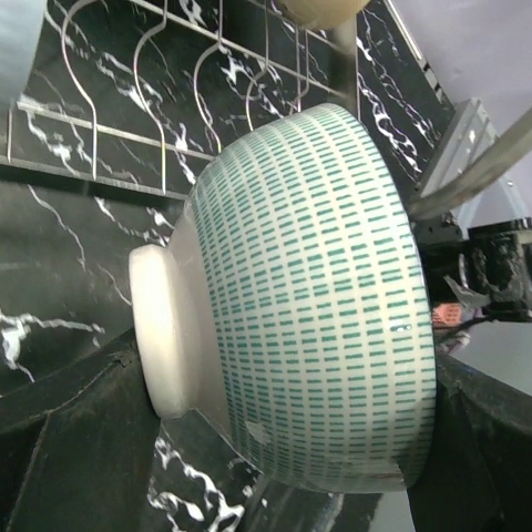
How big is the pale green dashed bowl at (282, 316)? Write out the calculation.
Physical size ≈ 8.5 cm
Opposite edges: (246, 135), (314, 489)
Apparent size = √((314 − 246)² + (489 − 135)²) = 360 px
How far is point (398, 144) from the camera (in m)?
0.509
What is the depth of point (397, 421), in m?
0.094
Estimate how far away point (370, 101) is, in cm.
48.5
